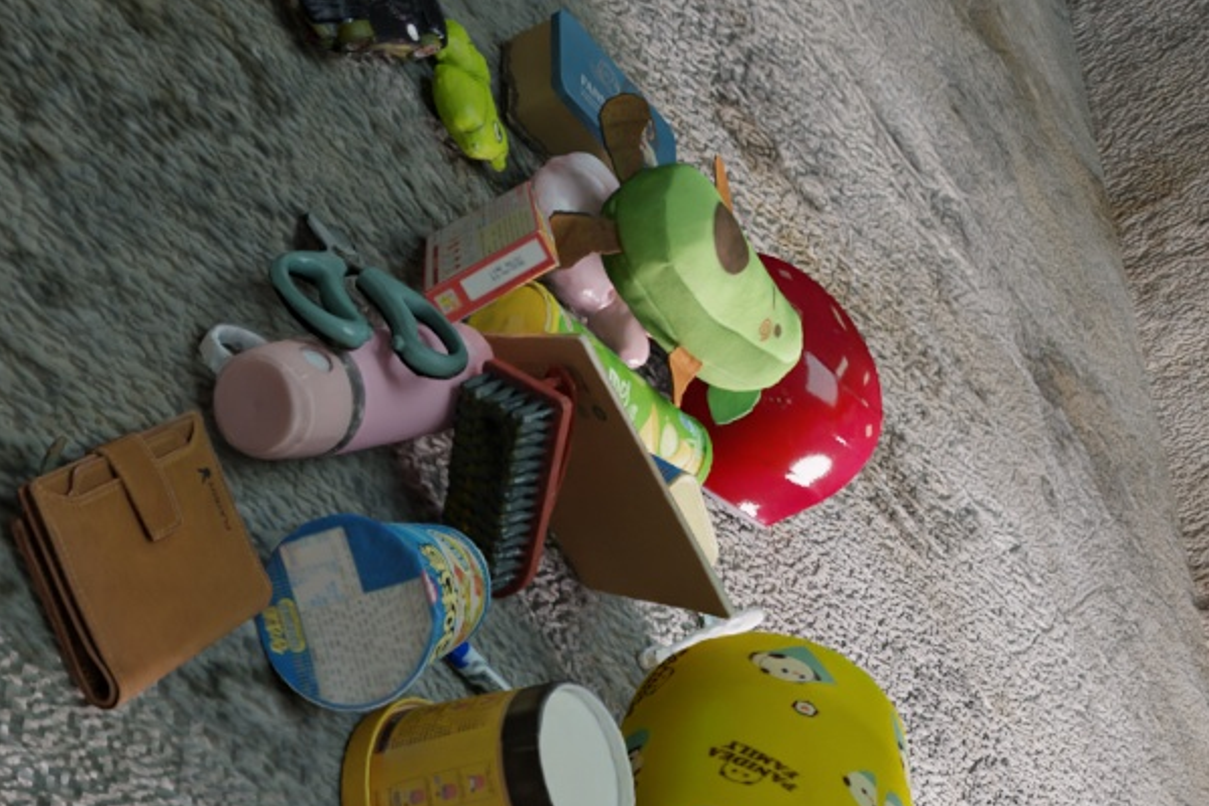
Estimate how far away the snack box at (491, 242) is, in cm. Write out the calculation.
Edges: (423, 292), (548, 222)
Actual size across the view ≈ 8.6 cm
Size in the image = sqrt((548 - 423)^2 + (292 - 222)^2) = 143 px
Focal length ≈ 1850 px
Depth = focal length * actual size / size in the image = 1850 * 8.6 / 143 = 111.3 cm
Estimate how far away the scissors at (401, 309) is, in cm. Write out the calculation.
Edges: (285, 253), (456, 376)
Actual size across the view ≈ 11.6 cm
Size in the image = sqrt((456 - 285)^2 + (376 - 253)^2) = 211 px
Depth = focal length * actual size / size in the image = 1850 * 11.6 / 211 = 101.7 cm
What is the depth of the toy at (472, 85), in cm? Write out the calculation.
Edges: (449, 17), (489, 168)
Actual size across the view ≈ 10.6 cm
Size in the image = sqrt((489 - 449)^2 + (168 - 17)^2) = 156 px
Depth = focal length * actual size / size in the image = 1850 * 10.6 / 156 = 125.7 cm
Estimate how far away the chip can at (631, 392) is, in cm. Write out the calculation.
Edges: (498, 299), (713, 463)
Actual size across the view ≈ 18.2 cm
Size in the image = sqrt((713 - 498)^2 + (463 - 299)^2) = 270 px
Depth = focal length * actual size / size in the image = 1850 * 18.2 / 270 = 124.7 cm
